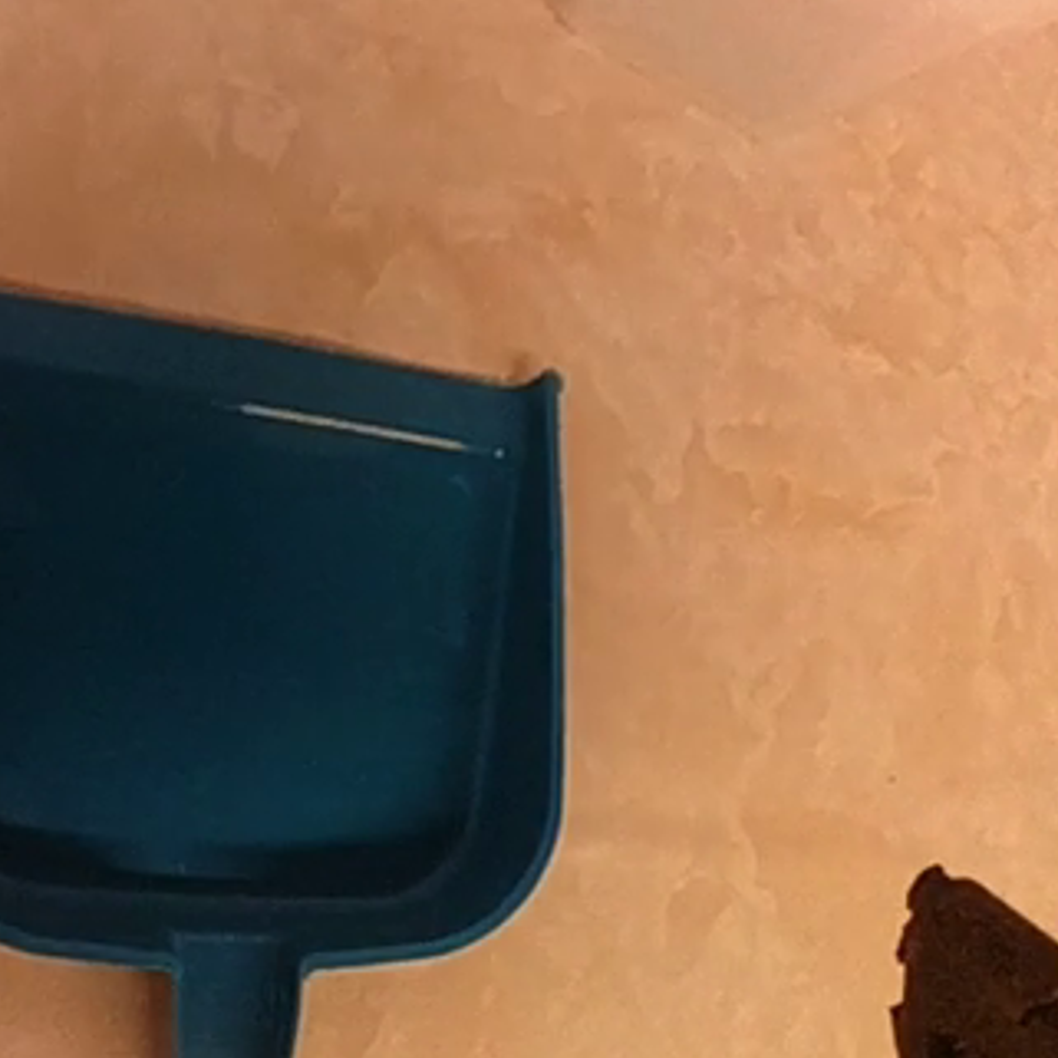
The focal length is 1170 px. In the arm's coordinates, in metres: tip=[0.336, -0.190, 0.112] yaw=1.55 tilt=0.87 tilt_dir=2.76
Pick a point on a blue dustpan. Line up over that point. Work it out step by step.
Blue dustpan: at (222, 720)
Going straight down, the gripper lands at: (178, 886)
Error right in the picture ≈ 0.008 m
Error up in the picture ≈ 0.030 m
Picture right, in the arm's axes = (cos(yaw), sin(yaw)) = (cos(1.55), sin(1.55)) = (0.021, 1.000)
Picture up, in the arm's axes = (-sin(yaw), cos(yaw)) = (-1.000, 0.021)
Move = error right × picture right + error up × picture up = 0.008 × (0.021, 1.000) + 0.030 × (-1.000, 0.021) = (-0.030, 0.009) m
New position = tip + move = (0.336, -0.190) + (-0.030, 0.009) = (0.306, -0.181) m
Distance to move = √((-0.030)² + 0.009²) = 0.031 m
Lined up before the move (within 0.02 m)? 0.031 ≥ 0.02, so no
